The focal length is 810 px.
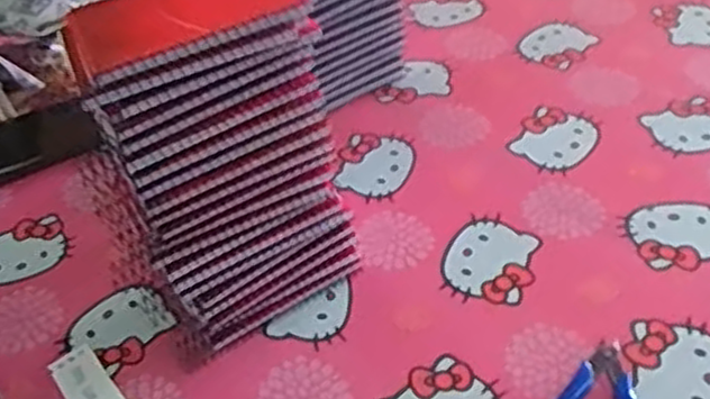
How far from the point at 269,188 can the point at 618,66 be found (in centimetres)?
42.6

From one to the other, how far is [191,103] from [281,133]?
65 millimetres

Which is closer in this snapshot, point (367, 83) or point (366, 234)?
point (366, 234)

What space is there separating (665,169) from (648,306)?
0.15 meters

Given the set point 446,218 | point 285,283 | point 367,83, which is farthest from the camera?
point 367,83

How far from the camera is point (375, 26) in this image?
0.78 metres

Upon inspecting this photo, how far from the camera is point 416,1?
922 mm

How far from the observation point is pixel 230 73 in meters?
0.49

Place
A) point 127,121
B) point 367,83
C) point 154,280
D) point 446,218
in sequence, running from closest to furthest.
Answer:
point 127,121
point 154,280
point 446,218
point 367,83

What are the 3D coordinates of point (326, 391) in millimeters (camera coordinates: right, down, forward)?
(-20, 135, 568)

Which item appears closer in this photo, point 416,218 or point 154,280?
point 154,280

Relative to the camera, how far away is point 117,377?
1.974 feet

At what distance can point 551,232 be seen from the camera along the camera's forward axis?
64.9 cm

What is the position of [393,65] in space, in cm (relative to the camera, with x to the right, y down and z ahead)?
(3.9, -13.5, 81.5)

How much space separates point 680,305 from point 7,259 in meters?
0.55

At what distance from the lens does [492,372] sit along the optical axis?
0.56 m

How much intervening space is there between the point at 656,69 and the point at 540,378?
38.8cm

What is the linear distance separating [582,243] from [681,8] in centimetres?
37.2

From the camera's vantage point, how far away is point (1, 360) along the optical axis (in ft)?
2.05

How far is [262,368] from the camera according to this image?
589 mm

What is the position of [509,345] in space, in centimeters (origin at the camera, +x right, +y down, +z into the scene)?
(11.1, 10.5, 57.5)

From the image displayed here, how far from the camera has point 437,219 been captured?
0.67 m
